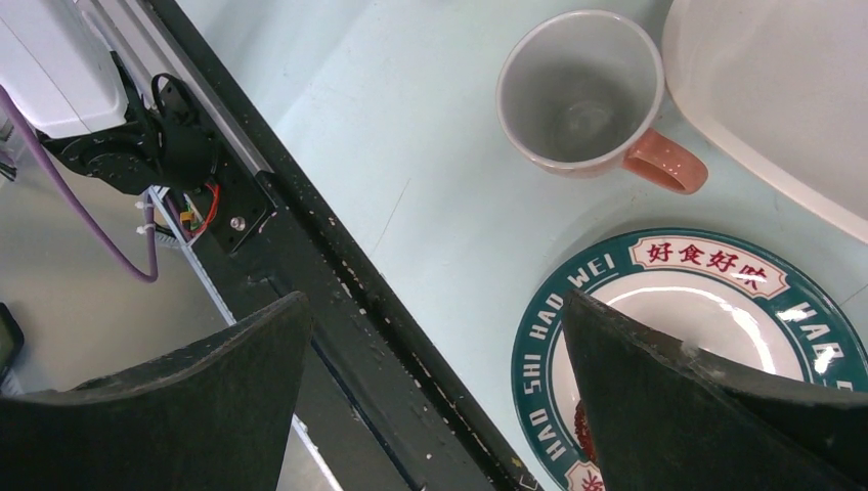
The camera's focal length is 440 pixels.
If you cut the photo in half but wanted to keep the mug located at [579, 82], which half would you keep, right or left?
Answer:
right
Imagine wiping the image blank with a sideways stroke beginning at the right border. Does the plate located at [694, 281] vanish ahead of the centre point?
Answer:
yes
